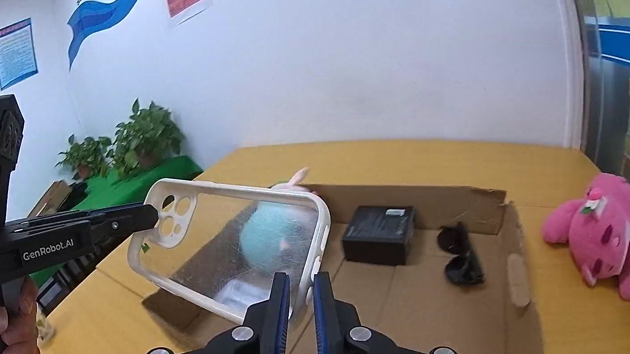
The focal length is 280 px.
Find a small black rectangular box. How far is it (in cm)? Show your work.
Location: (379, 234)
Endpoints: (344, 233), (410, 237)
Apparent size = √((410 − 344)² + (237 − 233)²) = 66 px
True size ≈ 9.9 cm
Depth = focal length × true size / apparent size = 280 × 9.9 / 66 = 42.0 cm
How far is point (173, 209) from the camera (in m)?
0.184
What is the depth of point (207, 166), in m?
1.299
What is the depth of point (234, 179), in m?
0.847
